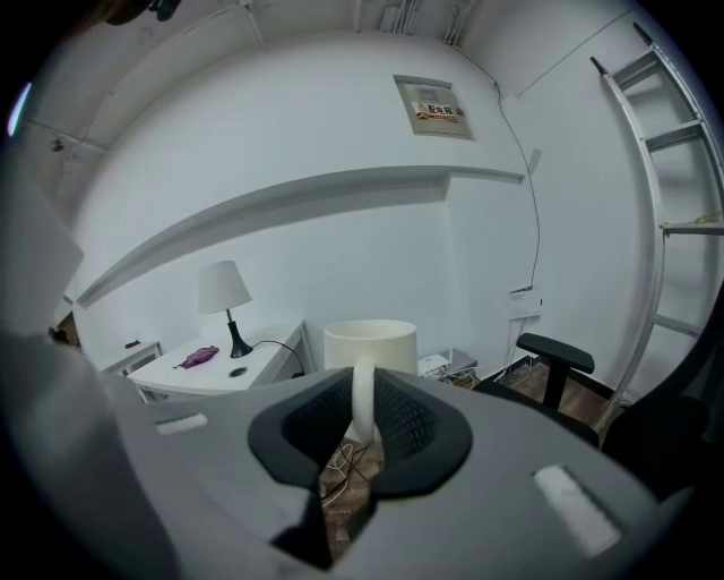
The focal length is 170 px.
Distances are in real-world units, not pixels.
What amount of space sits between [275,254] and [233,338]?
1.592 ft

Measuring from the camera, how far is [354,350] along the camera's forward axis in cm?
11.3

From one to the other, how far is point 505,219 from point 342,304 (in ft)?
3.803

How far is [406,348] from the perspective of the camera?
0.115m

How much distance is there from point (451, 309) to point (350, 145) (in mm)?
1075

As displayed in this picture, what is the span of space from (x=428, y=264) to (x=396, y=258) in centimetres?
19.2

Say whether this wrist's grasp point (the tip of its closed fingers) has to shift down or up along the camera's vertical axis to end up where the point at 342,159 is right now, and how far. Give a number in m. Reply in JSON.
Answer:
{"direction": "up", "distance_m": 0.657}

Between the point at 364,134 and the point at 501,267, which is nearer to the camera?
the point at 364,134

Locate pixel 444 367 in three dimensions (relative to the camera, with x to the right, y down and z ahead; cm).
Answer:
(42.4, 43.6, 80.8)

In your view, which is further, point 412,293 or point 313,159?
point 412,293

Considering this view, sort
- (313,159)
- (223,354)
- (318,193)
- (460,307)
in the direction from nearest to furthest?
(223,354) → (313,159) → (318,193) → (460,307)

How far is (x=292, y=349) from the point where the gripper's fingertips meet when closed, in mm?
697

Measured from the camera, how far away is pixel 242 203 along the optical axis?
2.450 ft

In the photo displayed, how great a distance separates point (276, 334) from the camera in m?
0.739

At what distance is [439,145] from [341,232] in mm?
733

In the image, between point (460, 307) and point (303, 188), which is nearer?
point (303, 188)

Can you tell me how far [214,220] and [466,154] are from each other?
153.2 cm

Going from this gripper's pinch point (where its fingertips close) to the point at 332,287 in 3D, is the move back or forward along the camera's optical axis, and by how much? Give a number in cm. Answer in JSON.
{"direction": "forward", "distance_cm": 80.2}

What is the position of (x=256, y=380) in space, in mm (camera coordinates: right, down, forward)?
(-302, 266, 397)

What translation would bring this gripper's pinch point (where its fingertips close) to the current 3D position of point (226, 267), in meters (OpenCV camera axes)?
(-0.482, -0.115, 0.405)

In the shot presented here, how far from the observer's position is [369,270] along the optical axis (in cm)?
91.4

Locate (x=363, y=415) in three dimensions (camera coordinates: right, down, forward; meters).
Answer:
(0.000, 0.088, 0.100)

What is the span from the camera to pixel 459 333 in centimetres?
100.2

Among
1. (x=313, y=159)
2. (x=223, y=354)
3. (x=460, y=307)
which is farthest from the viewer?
(x=460, y=307)

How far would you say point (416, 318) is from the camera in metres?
0.970

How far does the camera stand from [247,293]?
56.6 cm

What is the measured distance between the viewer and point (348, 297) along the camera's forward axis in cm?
92.2
